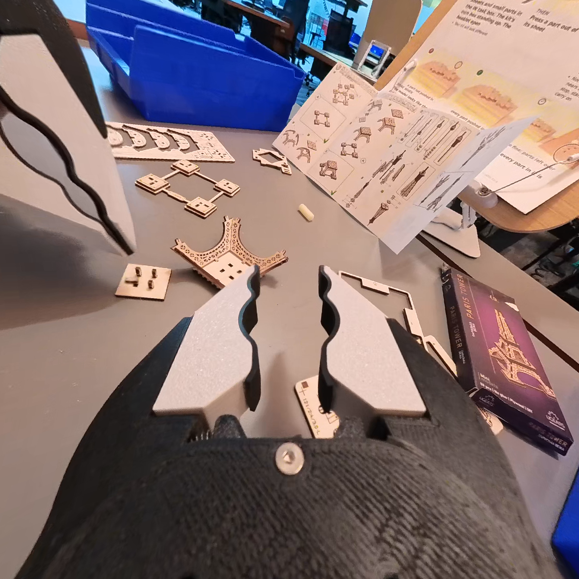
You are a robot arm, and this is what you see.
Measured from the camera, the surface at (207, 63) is 34.1 cm away.
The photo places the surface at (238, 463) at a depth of 4.9 cm.
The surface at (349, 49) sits 348.3 cm from the camera.
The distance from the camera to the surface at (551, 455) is 20.5 cm.
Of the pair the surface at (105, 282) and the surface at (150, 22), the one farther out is the surface at (150, 22).
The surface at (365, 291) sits 26.8 cm from the camera.
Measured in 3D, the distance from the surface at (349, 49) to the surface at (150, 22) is 441.1 cm.
